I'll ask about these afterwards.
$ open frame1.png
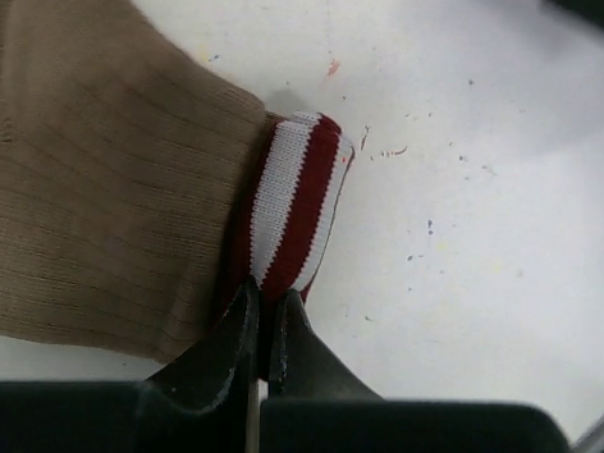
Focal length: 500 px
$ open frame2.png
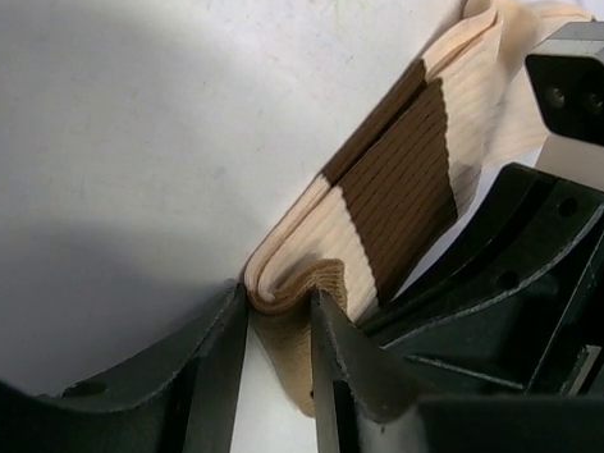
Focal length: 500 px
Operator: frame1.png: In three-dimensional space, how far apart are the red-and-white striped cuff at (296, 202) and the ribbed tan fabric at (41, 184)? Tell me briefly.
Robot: Around 2.6 inches.
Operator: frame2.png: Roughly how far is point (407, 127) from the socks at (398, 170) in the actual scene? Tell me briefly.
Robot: Approximately 0.7 inches.
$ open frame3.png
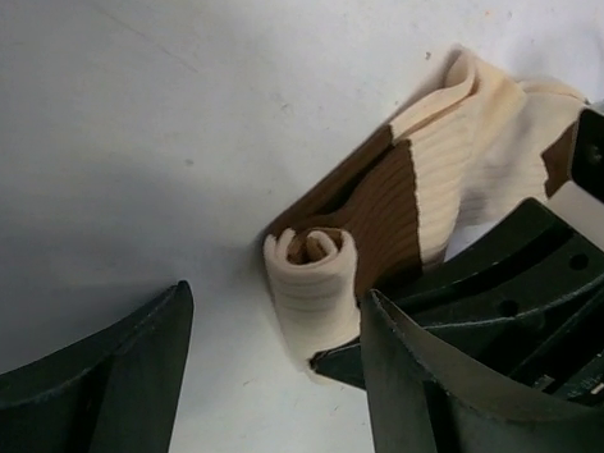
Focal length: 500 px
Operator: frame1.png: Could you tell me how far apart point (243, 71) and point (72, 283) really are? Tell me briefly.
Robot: Roughly 3.1 inches.
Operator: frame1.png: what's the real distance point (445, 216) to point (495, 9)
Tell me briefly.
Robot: Straight line: 3.6 inches.
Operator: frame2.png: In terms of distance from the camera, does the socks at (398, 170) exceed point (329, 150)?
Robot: yes
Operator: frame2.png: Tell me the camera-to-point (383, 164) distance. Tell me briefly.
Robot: I'd say 7.4 inches.
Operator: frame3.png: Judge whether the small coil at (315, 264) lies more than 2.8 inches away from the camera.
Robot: yes
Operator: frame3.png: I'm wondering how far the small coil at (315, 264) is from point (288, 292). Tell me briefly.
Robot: Roughly 0.5 inches.
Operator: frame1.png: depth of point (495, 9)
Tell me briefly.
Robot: Close to 8.5 inches.
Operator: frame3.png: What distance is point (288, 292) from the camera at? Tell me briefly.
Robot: 6.6 inches from the camera.
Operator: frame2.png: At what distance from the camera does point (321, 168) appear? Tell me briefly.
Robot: The camera is 6.6 inches from point (321, 168).
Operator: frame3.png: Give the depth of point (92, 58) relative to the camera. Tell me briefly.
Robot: I'd say 4.2 inches.
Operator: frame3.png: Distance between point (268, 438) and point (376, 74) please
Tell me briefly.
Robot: Roughly 6.4 inches in a straight line.
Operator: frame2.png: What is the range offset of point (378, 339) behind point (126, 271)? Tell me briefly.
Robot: Point (378, 339) is 2.6 inches farther back.
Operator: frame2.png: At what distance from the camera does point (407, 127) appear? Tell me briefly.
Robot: That's 7.5 inches.
